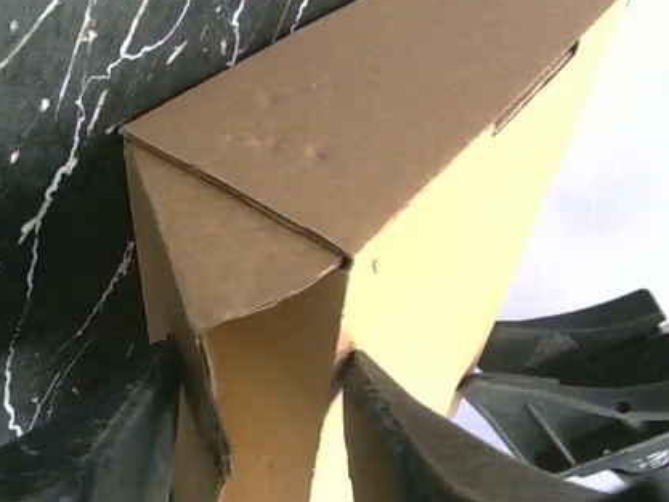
Question: how far do the fingers have to go forward to get to the cardboard @ <336, 196>
In cm, please. Reply in plain English.
Answer: Estimated 0.9 cm.

Question: How far across, left or right, is the cardboard @ <336, 196> from the jaws (cm)? Reply in plain English.
Answer: Roughly 1.5 cm right for the cardboard @ <336, 196>.

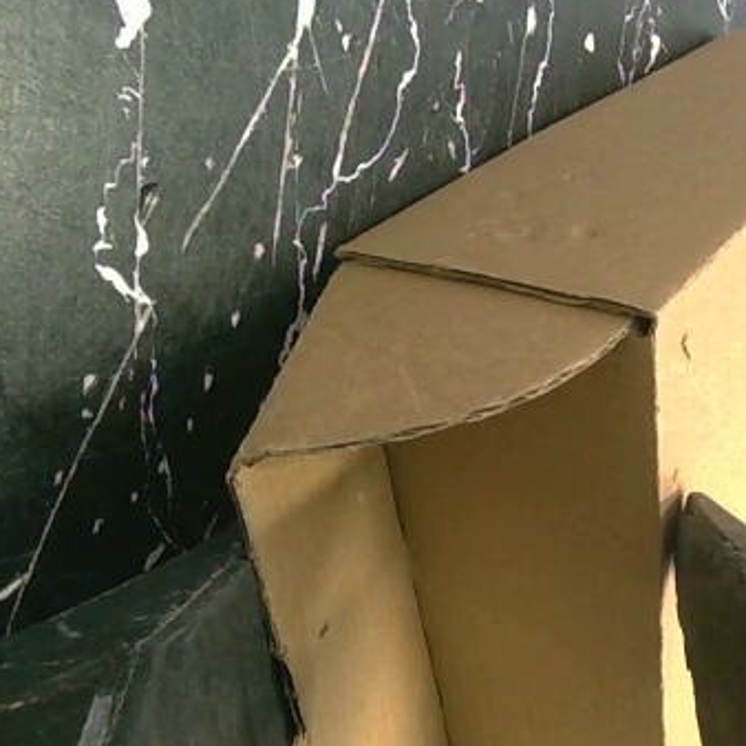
Question: How far across, left or right, is the cardboard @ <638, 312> from the jaws (cm)? Reply in plain English.
Answer: Roughly 2.0 cm right for the cardboard.

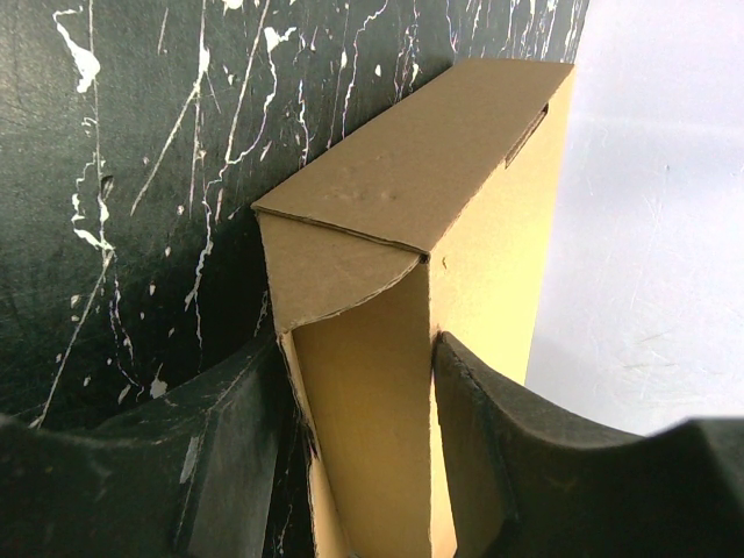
Question: How far across, left or right, is the cardboard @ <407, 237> from the jaws (cm)? Reply in plain English.
Answer: Roughly 1.3 cm right for the cardboard.

